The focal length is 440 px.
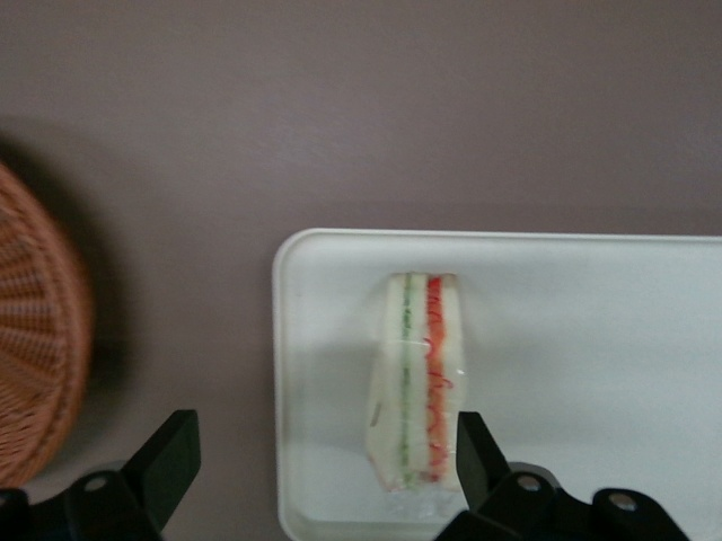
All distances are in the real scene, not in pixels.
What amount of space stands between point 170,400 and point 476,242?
0.884 ft

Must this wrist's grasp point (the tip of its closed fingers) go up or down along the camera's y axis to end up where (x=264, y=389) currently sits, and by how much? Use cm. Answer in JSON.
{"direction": "down", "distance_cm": 3.7}

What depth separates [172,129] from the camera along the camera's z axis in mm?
314

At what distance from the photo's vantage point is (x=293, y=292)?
13.00 inches

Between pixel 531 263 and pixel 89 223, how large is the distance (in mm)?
331

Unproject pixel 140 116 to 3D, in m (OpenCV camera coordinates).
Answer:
(-0.161, -0.115, 0.313)

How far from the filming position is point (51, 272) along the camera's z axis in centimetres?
27.4

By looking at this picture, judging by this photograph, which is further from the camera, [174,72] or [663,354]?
[663,354]

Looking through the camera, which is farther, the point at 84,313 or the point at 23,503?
the point at 84,313

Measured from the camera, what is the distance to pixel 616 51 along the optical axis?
0.977 feet

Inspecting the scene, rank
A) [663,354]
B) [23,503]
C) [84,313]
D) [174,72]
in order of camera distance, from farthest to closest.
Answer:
[663,354] > [174,72] > [84,313] > [23,503]

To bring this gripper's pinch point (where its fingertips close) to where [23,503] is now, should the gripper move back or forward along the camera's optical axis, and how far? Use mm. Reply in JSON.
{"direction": "back", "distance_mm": 62}

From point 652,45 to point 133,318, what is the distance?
42.2 centimetres

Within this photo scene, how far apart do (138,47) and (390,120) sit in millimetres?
184

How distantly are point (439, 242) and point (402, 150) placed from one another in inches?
2.83

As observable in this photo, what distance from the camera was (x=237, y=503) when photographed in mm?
365

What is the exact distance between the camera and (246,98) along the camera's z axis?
12.19 inches

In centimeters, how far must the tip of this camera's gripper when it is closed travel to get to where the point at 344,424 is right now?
19.7

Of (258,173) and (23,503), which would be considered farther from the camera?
(258,173)

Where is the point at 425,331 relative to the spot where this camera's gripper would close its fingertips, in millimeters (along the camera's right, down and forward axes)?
(54, -15, 133)

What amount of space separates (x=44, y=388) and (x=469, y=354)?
32.8 centimetres

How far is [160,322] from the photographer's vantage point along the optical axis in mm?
338

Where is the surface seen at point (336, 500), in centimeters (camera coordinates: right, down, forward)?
(-2.3, 18.6, 36.1)

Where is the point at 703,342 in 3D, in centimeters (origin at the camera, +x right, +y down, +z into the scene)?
(25.7, 5.0, 33.0)

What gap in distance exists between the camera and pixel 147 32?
30.3cm

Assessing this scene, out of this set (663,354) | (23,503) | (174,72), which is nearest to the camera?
(23,503)

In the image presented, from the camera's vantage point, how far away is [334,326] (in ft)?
1.100
